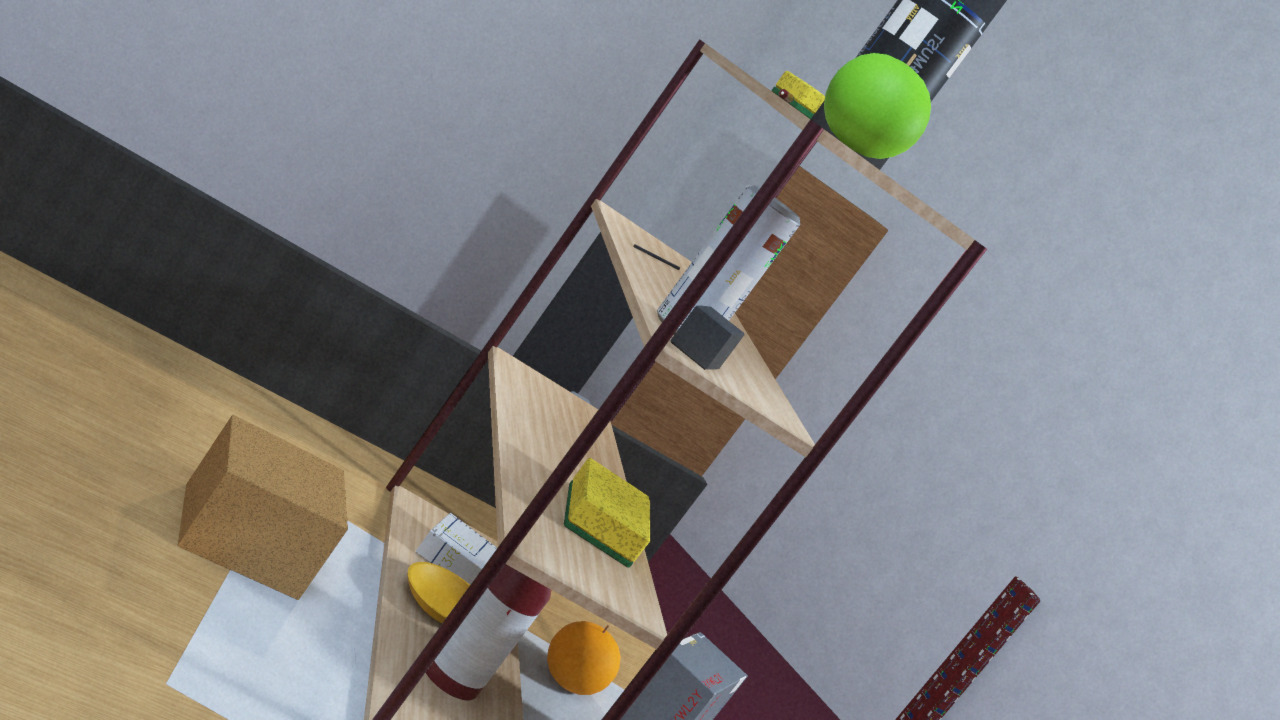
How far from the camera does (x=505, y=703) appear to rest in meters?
1.321

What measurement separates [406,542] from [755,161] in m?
3.556

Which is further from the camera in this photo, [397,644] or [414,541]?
[414,541]

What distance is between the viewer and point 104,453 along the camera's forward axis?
1.274 metres

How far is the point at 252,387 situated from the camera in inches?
63.13

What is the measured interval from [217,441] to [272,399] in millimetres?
318

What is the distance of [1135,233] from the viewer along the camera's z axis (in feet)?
13.210

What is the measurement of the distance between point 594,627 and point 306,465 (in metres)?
0.349

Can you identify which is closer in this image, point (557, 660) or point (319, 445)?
point (557, 660)

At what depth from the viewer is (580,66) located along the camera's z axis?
4547mm

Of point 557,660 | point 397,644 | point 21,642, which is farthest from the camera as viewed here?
point 557,660

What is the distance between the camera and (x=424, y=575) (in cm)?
141.9

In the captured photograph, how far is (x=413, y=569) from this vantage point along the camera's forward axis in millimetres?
1400

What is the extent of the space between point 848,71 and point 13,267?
3.084ft

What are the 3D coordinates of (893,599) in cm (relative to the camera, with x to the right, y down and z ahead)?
(76.9, 72.6, 421.6)

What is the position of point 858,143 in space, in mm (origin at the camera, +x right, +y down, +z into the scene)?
(166, -164, 1055)

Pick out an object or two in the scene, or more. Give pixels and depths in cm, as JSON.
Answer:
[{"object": "block", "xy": [707, 337], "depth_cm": 108.0}, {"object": "sponge", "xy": [608, 512], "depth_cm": 120.7}]

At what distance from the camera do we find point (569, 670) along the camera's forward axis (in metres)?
1.414
